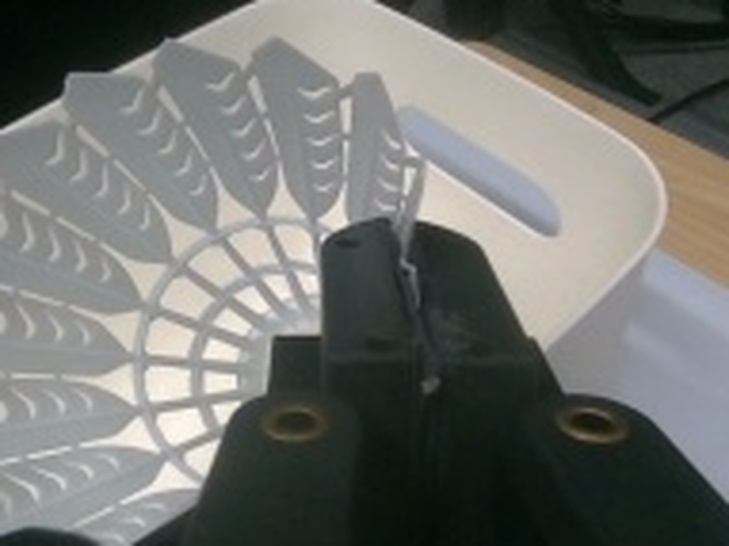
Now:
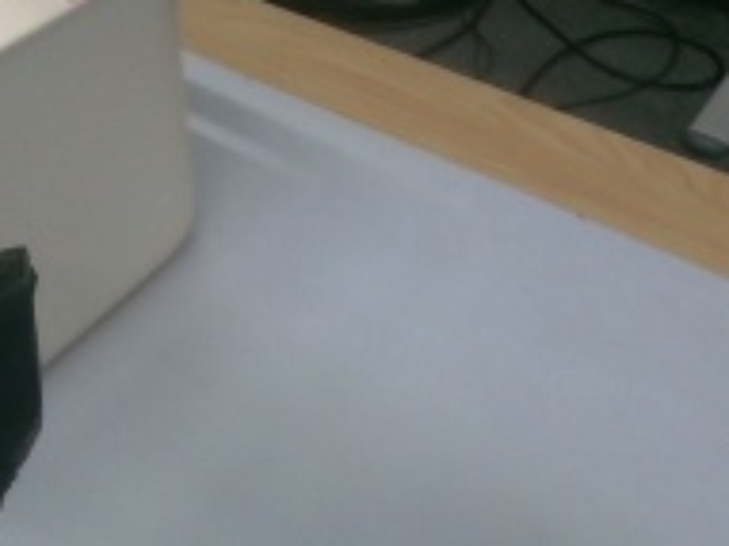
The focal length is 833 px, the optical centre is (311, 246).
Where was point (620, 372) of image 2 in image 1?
out of view
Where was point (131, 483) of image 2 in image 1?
out of view
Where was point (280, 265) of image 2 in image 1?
hidden
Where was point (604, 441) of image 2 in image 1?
out of view
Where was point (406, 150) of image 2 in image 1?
out of view
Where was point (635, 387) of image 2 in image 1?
out of view
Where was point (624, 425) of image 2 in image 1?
out of view
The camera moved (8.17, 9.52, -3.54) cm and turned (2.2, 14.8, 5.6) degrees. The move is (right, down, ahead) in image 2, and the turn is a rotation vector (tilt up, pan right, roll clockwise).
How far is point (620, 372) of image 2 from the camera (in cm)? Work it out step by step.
In image 1: out of view, so can't triangulate
Estimated depth ≈ 33.3 cm
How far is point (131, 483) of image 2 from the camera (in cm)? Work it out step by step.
In image 1: out of view, so can't triangulate
Estimated depth ≈ 30.0 cm
